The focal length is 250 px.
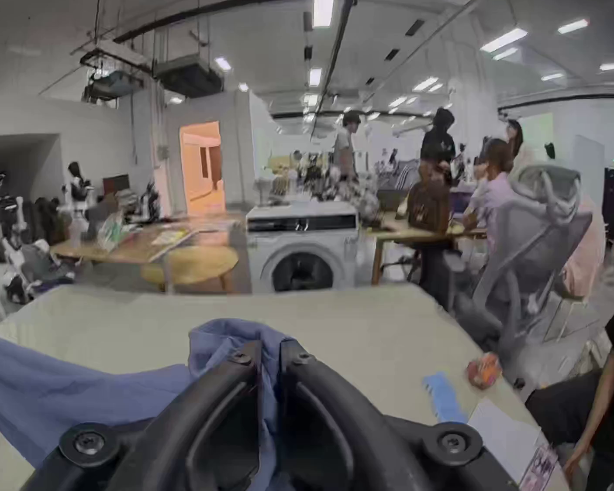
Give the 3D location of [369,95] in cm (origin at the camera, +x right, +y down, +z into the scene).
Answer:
(224.6, -491.2, 716.9)

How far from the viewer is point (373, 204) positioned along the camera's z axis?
4.860ft

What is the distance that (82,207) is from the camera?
258.5 centimetres

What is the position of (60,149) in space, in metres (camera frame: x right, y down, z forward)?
(-4.525, -1.804, 2.770)

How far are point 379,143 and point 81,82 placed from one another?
848.1 centimetres

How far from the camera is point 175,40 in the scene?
14.430ft

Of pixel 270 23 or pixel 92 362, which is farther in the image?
pixel 270 23

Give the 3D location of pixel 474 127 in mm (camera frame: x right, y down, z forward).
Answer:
(4153, -2718, 4712)

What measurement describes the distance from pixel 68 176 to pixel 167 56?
3.84 meters

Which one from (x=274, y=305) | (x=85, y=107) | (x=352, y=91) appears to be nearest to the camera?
(x=274, y=305)

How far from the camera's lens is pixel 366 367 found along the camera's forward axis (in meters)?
0.64

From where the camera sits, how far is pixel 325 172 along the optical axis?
7.940 ft

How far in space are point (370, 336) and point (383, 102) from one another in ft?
28.12

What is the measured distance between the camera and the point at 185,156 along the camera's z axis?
5.54 meters

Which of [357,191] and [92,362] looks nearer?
[92,362]

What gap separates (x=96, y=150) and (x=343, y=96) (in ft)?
23.62

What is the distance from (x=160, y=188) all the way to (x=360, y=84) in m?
6.96

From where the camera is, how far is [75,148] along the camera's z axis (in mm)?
3123

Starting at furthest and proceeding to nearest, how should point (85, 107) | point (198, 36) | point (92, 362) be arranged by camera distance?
point (198, 36) > point (85, 107) > point (92, 362)

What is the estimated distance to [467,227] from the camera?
124.4 centimetres

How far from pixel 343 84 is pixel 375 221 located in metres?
7.55

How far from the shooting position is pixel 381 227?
1347 millimetres

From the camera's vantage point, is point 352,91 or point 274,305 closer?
point 274,305
